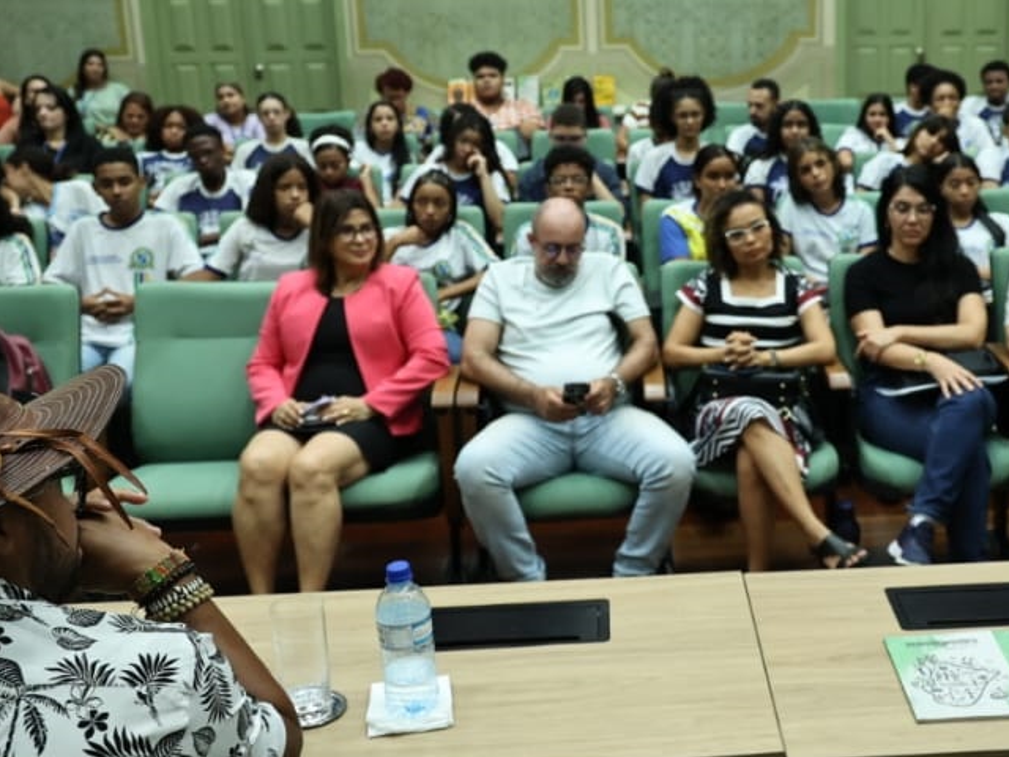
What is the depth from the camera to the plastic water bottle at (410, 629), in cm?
197.5
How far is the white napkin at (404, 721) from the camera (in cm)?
188.5
